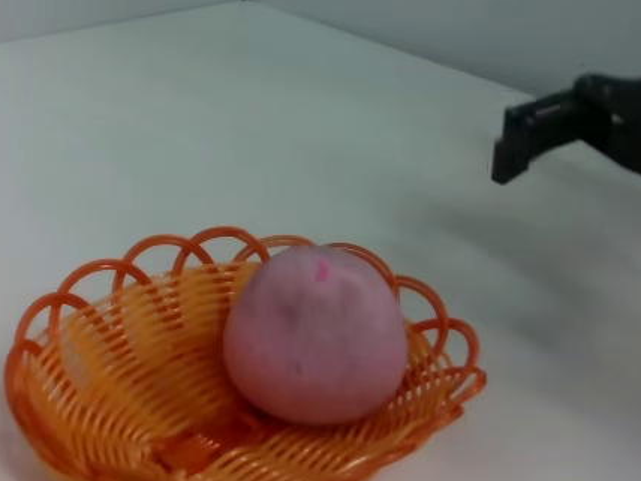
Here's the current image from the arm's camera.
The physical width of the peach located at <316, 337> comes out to 6.1 centimetres.
